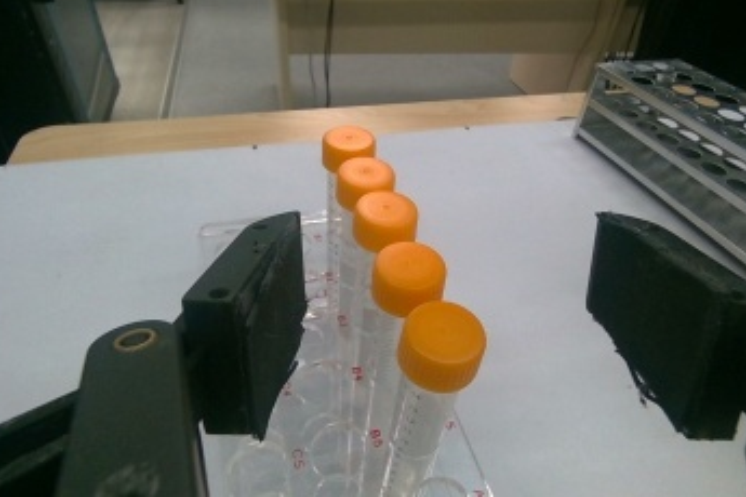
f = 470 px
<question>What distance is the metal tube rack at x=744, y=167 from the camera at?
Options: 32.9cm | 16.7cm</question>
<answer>32.9cm</answer>
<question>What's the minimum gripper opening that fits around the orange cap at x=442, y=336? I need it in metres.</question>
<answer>0.020m.</answer>
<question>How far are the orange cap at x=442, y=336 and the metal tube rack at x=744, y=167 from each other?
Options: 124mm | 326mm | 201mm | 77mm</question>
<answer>326mm</answer>
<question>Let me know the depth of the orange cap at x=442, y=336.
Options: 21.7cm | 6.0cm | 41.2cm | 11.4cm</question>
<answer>11.4cm</answer>
